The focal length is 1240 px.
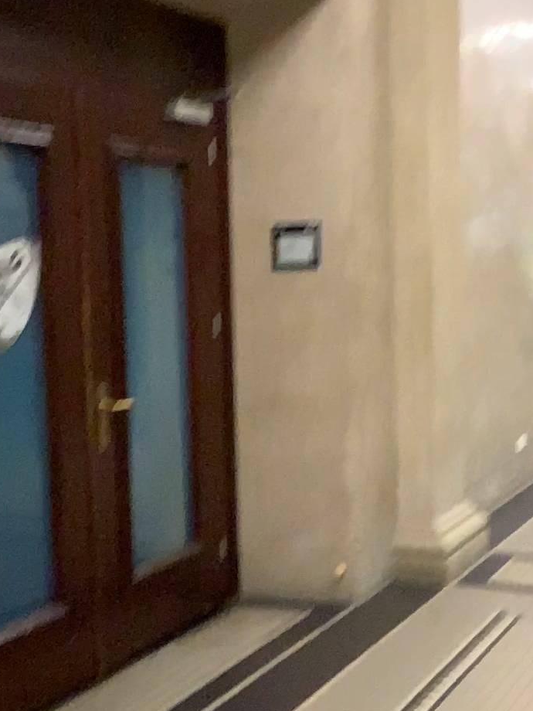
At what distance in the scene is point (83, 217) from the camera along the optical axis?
4445 mm

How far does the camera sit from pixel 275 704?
429 centimetres

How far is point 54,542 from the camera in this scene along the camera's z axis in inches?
172

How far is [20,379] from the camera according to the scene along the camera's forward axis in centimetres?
415

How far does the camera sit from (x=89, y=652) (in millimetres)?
4556

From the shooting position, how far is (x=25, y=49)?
13.7 ft

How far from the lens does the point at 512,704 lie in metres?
4.25

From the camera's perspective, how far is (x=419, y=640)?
496 cm
